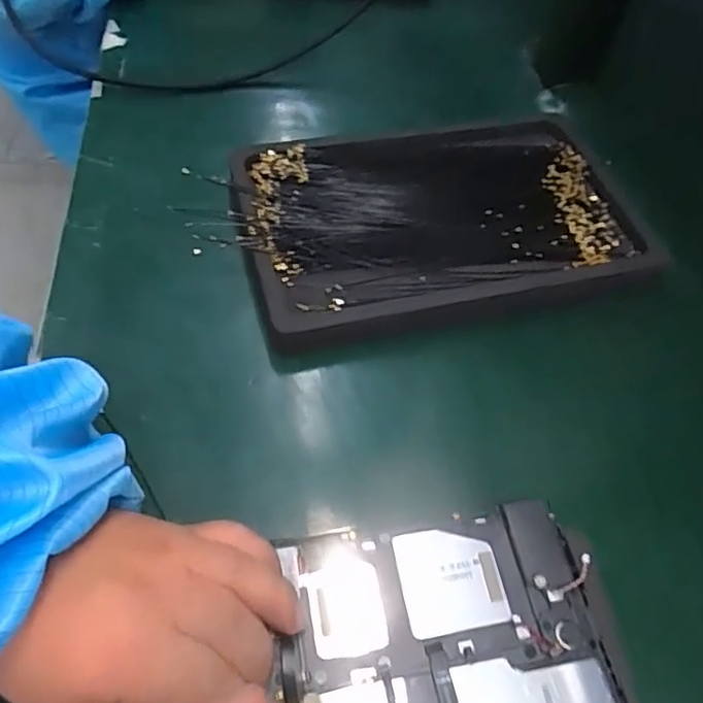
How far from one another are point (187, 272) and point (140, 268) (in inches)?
1.21

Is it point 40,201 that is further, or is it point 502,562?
point 40,201

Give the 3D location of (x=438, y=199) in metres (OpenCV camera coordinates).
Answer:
(0.057, -0.099, 0.404)

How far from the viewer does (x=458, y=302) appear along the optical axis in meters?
0.354

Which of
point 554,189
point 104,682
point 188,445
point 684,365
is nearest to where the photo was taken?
point 104,682

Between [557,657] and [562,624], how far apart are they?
0.49 inches

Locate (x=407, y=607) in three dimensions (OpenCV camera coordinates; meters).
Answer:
(0.023, 0.104, 0.252)

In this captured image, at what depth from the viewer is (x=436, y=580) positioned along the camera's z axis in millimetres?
258

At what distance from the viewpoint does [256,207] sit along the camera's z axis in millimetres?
379

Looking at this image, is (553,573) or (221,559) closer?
(221,559)

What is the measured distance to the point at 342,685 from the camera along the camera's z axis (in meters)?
0.236

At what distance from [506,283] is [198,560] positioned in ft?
0.771

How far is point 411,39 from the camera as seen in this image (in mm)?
600

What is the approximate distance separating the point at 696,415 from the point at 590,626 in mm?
330

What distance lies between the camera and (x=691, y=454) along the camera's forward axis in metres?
0.518

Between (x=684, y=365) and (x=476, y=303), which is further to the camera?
(x=684, y=365)

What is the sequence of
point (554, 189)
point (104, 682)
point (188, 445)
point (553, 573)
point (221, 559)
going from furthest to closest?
point (554, 189) > point (188, 445) > point (553, 573) > point (221, 559) > point (104, 682)

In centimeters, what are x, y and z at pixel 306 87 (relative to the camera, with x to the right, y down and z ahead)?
(-3.5, -20.9, 49.1)

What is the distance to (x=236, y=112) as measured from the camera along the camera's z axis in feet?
1.559

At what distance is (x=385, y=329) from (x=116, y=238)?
7.12 inches

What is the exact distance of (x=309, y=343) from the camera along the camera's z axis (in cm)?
34.0

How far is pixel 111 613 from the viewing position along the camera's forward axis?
0.198 metres

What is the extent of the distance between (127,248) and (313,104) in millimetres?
205
